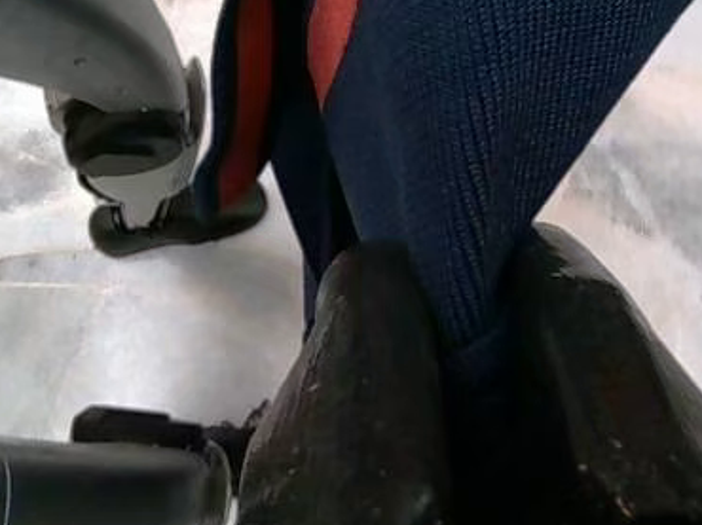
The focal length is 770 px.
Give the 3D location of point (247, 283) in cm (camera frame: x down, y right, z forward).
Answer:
(2.2, -10.5, 80.7)

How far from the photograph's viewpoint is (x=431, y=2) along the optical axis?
7.0 centimetres

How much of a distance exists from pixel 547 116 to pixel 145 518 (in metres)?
0.364

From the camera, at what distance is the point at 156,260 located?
816 millimetres

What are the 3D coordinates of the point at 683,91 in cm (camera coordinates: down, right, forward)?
(-20.0, 39.0, 87.2)

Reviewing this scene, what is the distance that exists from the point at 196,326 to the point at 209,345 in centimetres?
2.4

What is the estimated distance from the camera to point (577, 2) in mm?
66

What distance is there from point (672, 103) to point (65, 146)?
2.237 feet

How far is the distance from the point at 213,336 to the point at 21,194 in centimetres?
25.6

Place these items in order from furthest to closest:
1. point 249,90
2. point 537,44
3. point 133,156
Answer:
point 133,156, point 249,90, point 537,44

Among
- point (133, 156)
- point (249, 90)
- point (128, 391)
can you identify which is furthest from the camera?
point (128, 391)

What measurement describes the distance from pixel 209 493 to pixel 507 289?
42.3cm

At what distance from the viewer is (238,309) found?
80.0 centimetres

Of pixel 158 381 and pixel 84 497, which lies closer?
pixel 84 497

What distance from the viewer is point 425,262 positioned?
76mm

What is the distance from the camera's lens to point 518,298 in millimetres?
71

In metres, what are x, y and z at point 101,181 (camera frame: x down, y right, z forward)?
(-0.054, -0.165, 0.526)

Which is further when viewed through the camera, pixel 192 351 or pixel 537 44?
pixel 192 351

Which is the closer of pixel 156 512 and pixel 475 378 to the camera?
pixel 475 378

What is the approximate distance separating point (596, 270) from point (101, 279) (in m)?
0.793

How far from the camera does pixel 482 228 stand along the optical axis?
7.4cm

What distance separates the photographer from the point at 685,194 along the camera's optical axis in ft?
2.755

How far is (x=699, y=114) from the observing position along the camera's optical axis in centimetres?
86.3
